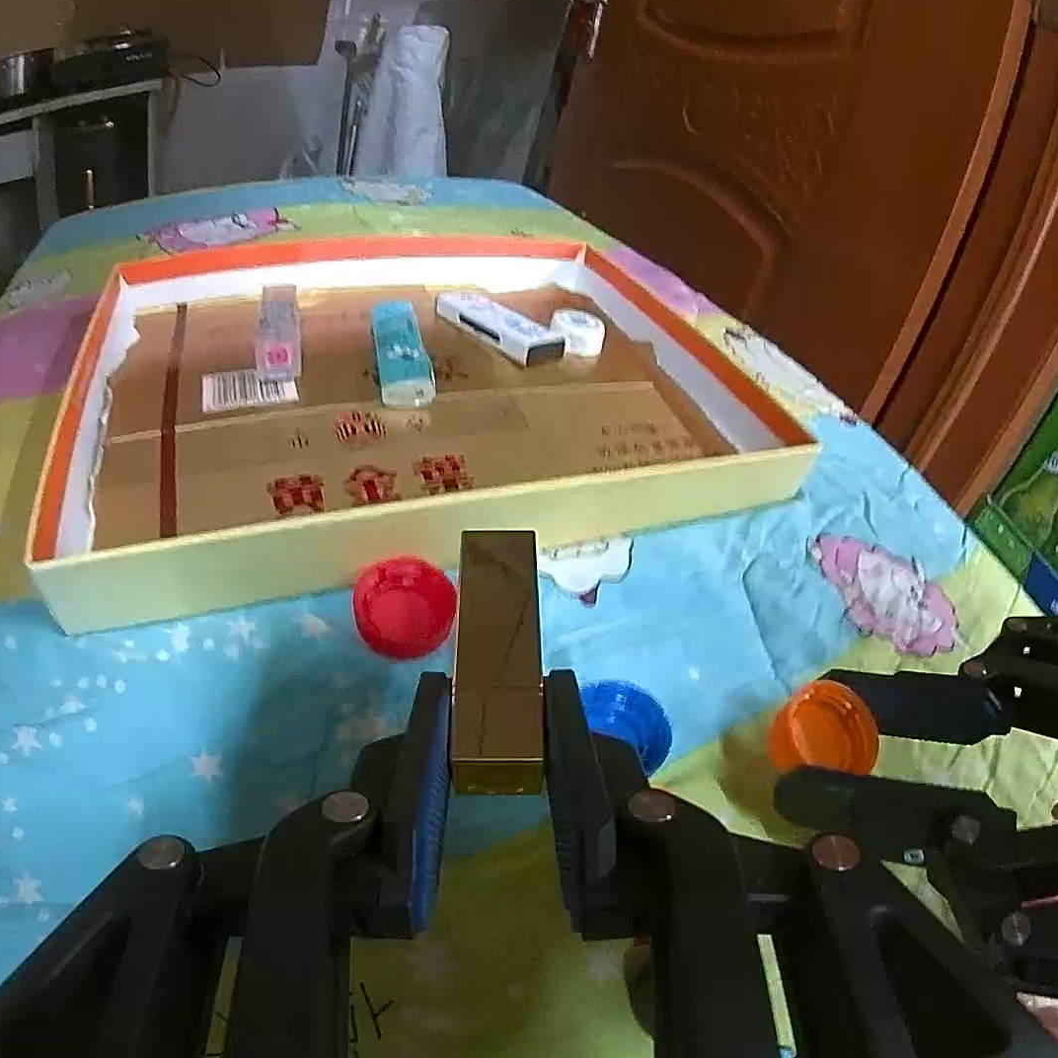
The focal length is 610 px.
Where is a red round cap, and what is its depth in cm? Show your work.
Pixel: (406, 602)
Opposite edges: (405, 556), (405, 658)
Span in the image = 658 - 556 = 102 px
Physical span ≈ 3.1 cm
Distance from the camera = focal length * physical span / span in the image = 610 * 3.1 / 102 = 18.5 cm
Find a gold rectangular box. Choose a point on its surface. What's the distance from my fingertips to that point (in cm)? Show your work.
Where the fingertips would meet: pixel (499, 691), depth ≈ 13.1 cm
Gold rectangular box: pixel (498, 722), depth ≈ 11.1 cm
Ahead = object depth - fingertip depth = 11.1 - 13.1 = -2.0 cm
Right of the fingertips ≈ 0.0 cm
Down from the fingertips ≈ 0.1 cm
Straight-line distance = sqrt(ahead^2 + right^2 + down^2) = sqrt((-2.0)^2 + 0.0^2 + 0.1^2) = 2.0 cm
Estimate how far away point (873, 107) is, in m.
0.45
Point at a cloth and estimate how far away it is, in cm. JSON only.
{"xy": [11, 758], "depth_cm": 11.7}
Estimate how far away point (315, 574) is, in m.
0.17
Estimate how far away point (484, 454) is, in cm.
24.0
